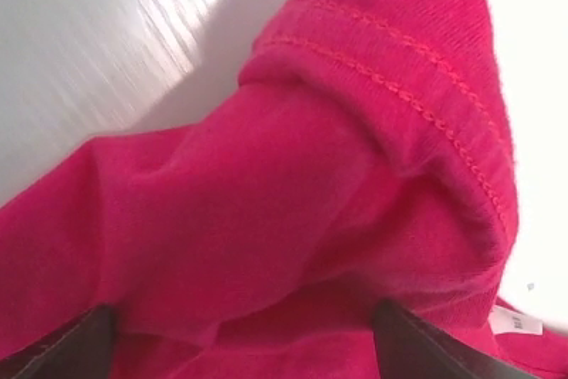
How far must I push the gripper forward so the fingertips line up with the small white label at [516, 321]? Roughly is fine. Don't use digits. Answer: nineteen millimetres
Check whether the stitched hem at [394, 53] sits less than 40 millimetres away from the jaw tips. Return a boolean. Answer: false
Is the small white label at [516, 321] left or right of the robot hand? Answer: right
